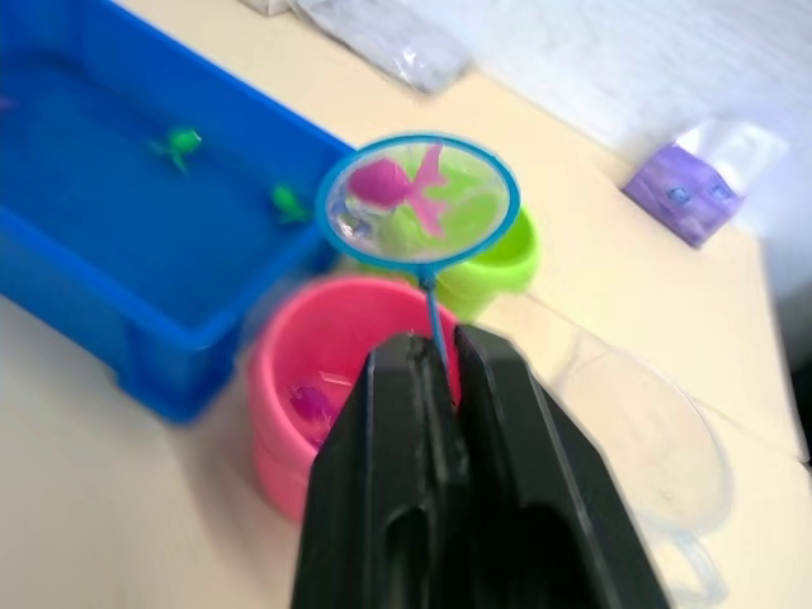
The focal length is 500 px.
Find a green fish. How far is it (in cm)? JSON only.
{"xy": [184, 140], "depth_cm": 36.6}
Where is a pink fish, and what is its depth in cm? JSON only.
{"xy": [373, 176], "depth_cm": 18.9}
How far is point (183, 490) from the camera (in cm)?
25.0
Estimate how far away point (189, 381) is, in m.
0.241
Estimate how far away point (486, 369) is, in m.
0.071
